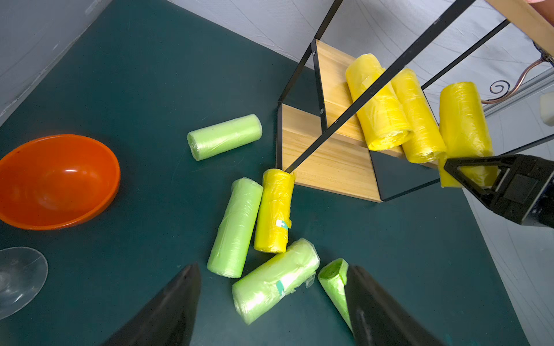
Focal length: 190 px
(1) If the orange bowl at [60, 174] slid sideways at a constant speed, which way, left or right, would get it out of the photo sooner?
(A) left
(B) right
Solution: (A) left
(2) Sorting the light green roll at [214, 139] and the outermost yellow roll at [381, 117] by pixel x in ascending order, which comes first, the outermost yellow roll at [381, 117] or the light green roll at [214, 139]?
(A) the outermost yellow roll
(B) the light green roll
Solution: (B) the light green roll
(3) Between the outermost yellow roll at [381, 117] and the light green roll at [214, 139], which has the smaller pixel column number, counting from the image's left edge: the outermost yellow roll at [381, 117] or the light green roll at [214, 139]?
(A) the light green roll
(B) the outermost yellow roll
Solution: (A) the light green roll
